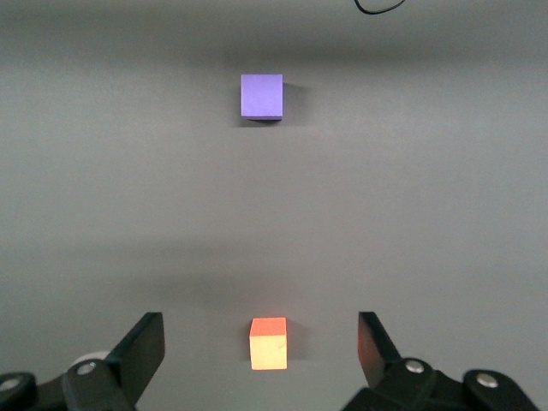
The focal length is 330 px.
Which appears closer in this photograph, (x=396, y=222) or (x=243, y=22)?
(x=243, y=22)

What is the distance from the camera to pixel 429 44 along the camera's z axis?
525mm

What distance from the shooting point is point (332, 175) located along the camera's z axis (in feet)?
1.839

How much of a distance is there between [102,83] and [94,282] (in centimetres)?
34.9

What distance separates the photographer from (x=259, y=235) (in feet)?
1.901

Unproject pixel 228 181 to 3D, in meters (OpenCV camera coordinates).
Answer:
(-0.082, -0.042, 0.566)

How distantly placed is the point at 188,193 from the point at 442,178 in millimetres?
432

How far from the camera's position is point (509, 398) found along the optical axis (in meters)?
0.088

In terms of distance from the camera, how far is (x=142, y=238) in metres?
0.585

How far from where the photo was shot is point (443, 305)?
592 millimetres

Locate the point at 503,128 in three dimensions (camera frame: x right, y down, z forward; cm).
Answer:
(37.6, -13.0, 54.2)

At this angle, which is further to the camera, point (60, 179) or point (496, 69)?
point (60, 179)

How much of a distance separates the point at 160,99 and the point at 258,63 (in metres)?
0.172

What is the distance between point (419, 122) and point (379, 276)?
0.273m

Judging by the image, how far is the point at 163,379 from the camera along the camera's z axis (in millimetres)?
628

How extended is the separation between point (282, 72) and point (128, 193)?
13.03 inches

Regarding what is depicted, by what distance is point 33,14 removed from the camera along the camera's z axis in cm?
53.1

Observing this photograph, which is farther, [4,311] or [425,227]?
[4,311]

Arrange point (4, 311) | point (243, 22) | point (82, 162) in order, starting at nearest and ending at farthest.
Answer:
point (243, 22) → point (82, 162) → point (4, 311)

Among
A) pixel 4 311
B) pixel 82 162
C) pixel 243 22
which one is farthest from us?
pixel 4 311

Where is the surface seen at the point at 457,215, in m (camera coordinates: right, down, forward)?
(0.312, 0.015, 0.566)

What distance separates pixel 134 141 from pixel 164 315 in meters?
0.316

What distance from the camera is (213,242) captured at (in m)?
0.583
